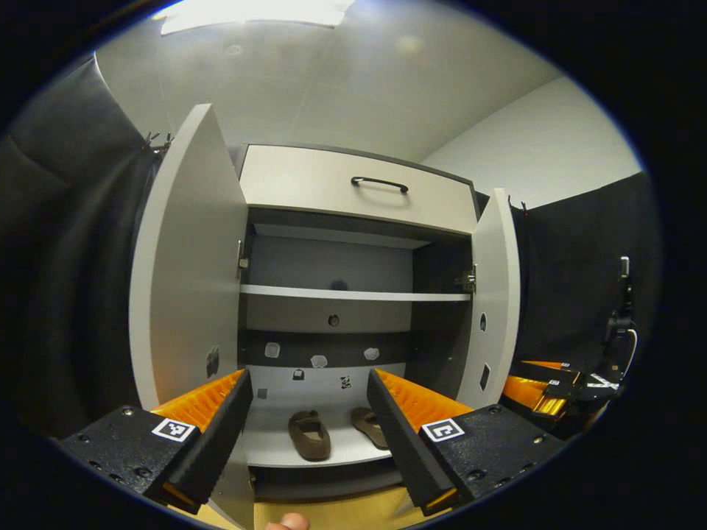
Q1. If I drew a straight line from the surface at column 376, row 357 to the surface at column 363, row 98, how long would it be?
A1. ~2.251 m

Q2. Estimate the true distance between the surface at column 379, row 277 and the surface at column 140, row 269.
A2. ~0.635 m

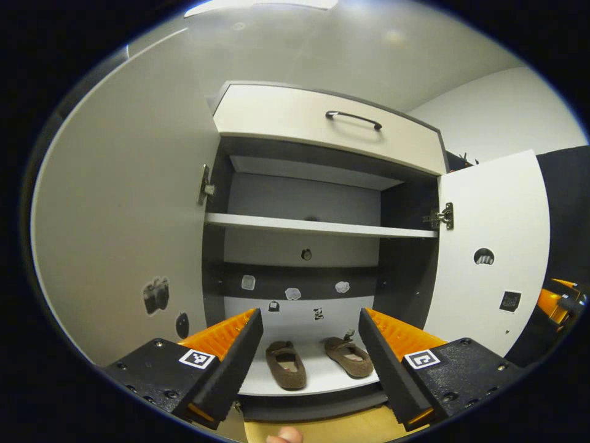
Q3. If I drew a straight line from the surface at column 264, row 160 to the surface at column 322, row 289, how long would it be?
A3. ~0.444 m

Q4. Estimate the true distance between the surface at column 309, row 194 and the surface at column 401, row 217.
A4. ~0.279 m

